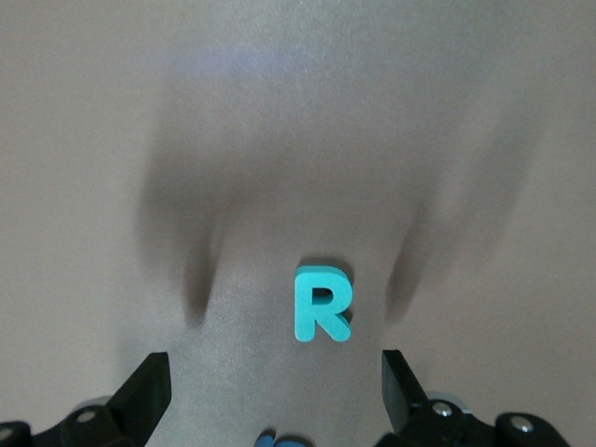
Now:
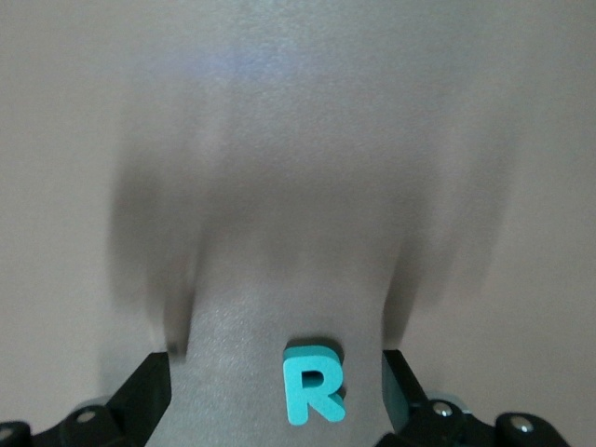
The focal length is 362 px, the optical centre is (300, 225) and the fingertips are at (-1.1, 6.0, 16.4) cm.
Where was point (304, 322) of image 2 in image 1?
[318, 241]
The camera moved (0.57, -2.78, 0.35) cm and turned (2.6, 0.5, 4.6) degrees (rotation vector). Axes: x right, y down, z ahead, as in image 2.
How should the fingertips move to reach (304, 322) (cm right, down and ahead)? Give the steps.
Same point in image 1: (318, 241)
Lens distortion: small
With the camera's turn undone = (318, 241) rotated by (-2.6, -0.5, -4.6) degrees = (317, 256)
Shift in y = 256 − 322 = -66 px
Pixels from centre = 256 − 225 = 31 px
Depth = (focal length × move down − pixels from centre × move ahead) / shift = (362 × (-2.78) − 31 × 0.35) / (-66) = (-1006.36 − 10.85) / (-66) = -1017.21 / (-66) = 15.4 cm
Right of the camera = (x − centre x) × depth / focal length = (304 − 300) × 15.4 / 362 = 0.2 cm
Down from the camera = (y − centre y) × depth / focal length = (322 − 225) × 15.4 / 362 = 4.1 cm
Offset = (right, down, depth) − fingertips = (0.2, 4.1, 15.4) − (-1.1, 6.0, 16.4) = (1.3, -1.9, -1.0) cm
Between the fingers? no
